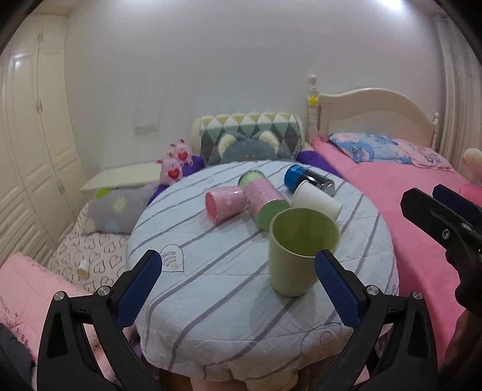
To guide a person at the camera from the white paper cup at pixel (317,199) to the pink cup at pixel (224,202), do I say go left or right? left
In the camera view, does sliding the white paper cup at pixel (317,199) away from the pink cup at pixel (224,202) mean moving it left or right? right
